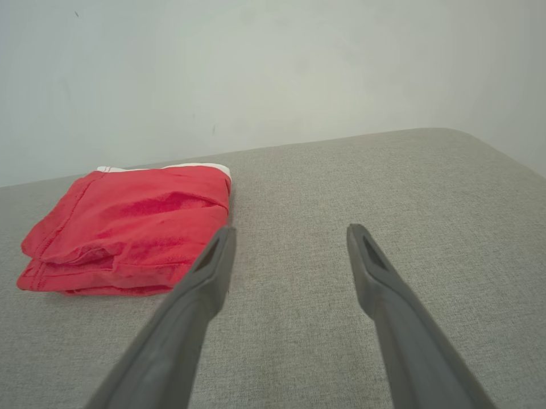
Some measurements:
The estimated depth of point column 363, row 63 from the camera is 559 mm.
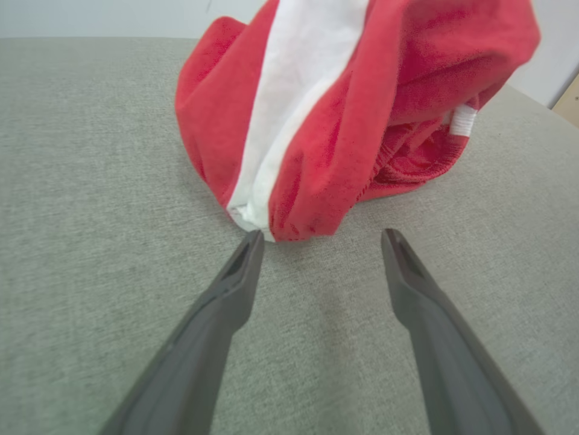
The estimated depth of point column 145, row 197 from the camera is 154 mm.
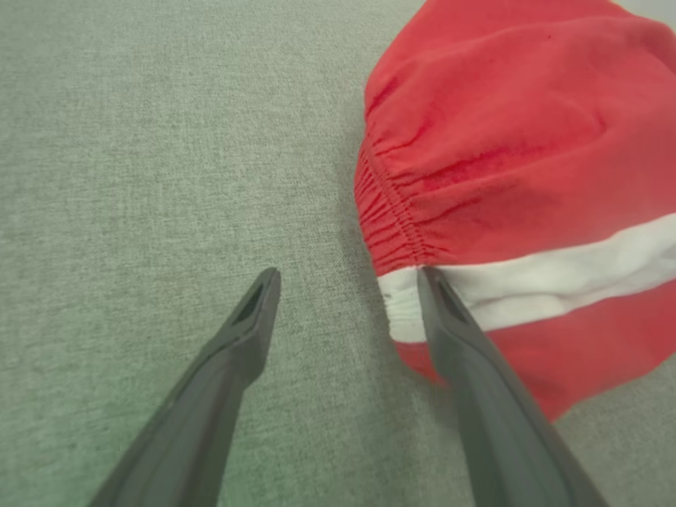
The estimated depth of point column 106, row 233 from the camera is 117 mm.
